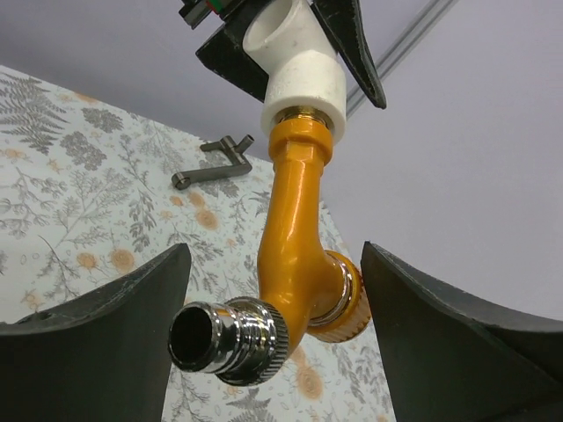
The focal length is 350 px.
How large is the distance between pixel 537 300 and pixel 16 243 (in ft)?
2.176

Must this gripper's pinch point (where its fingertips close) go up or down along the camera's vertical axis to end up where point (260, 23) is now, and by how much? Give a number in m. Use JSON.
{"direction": "up", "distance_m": 0.106}

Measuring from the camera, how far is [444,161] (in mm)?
629

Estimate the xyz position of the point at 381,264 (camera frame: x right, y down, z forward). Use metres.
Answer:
(0.036, 0.018, 0.122)

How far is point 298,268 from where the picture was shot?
0.376ft

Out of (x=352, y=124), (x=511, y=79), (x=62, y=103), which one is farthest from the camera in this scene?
(x=352, y=124)

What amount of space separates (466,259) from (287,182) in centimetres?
55.0

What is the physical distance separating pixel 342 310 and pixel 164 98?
0.641 m

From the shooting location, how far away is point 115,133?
54.2 cm

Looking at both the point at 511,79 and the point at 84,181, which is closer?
the point at 84,181

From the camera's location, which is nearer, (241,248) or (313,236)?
(313,236)

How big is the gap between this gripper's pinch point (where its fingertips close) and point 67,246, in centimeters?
32.7

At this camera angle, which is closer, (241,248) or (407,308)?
(407,308)

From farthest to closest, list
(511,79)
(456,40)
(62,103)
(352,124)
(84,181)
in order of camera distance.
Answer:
(352,124), (456,40), (511,79), (62,103), (84,181)

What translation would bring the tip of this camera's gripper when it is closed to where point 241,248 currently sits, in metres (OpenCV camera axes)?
(-0.059, 0.040, 0.402)

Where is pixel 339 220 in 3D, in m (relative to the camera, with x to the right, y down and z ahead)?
(0.137, 0.019, 0.798)

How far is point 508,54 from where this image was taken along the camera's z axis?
572mm

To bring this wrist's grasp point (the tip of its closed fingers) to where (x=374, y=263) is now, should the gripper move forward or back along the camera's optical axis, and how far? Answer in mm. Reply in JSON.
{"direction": "back", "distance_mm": 19}

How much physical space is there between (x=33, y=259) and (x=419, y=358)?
0.386m

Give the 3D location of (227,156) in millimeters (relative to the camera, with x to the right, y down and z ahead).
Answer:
(-106, -111, 693)

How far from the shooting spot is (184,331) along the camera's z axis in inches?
3.36

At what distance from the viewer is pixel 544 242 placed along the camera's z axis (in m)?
0.498

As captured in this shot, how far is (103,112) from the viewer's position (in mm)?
555

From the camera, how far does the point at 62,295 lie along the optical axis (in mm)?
344

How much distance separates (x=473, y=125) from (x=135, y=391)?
666mm

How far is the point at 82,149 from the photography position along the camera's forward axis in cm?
48.0

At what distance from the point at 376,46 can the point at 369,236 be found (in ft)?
1.310
